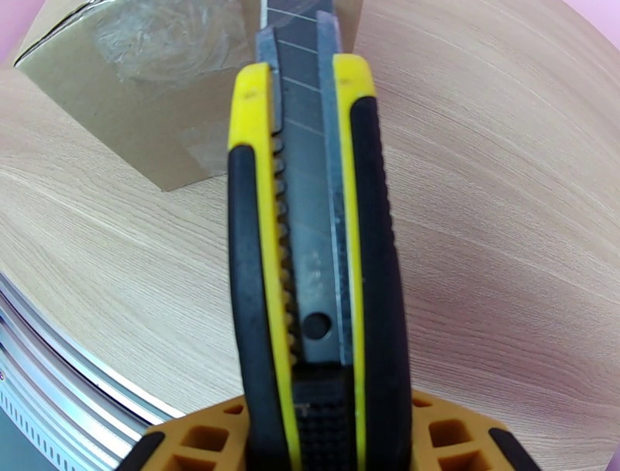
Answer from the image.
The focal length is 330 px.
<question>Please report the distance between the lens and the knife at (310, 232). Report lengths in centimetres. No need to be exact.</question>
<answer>6 cm.</answer>
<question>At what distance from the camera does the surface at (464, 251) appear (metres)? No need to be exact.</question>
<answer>0.22 m.</answer>
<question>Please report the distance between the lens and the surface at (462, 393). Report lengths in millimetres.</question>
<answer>203 mm.</answer>
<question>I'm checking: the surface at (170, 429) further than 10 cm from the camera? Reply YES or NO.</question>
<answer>NO.</answer>
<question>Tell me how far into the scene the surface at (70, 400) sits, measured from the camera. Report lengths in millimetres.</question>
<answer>188 mm.</answer>
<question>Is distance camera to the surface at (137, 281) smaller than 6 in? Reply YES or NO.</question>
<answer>NO.</answer>
